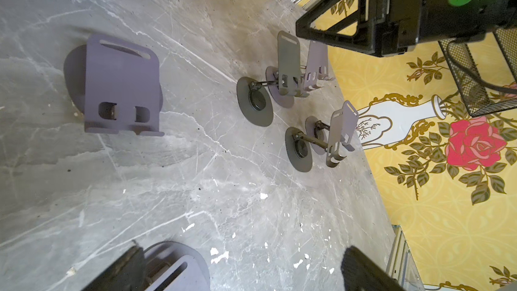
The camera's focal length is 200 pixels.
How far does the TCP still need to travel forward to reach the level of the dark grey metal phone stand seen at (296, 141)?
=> Approx. 0.279 metres.
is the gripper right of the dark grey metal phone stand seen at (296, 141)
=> No.
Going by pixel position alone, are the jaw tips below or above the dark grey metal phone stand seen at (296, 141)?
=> Below.
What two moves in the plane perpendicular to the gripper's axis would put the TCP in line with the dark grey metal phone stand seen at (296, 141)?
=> 0.106 metres right, 0.082 metres down.
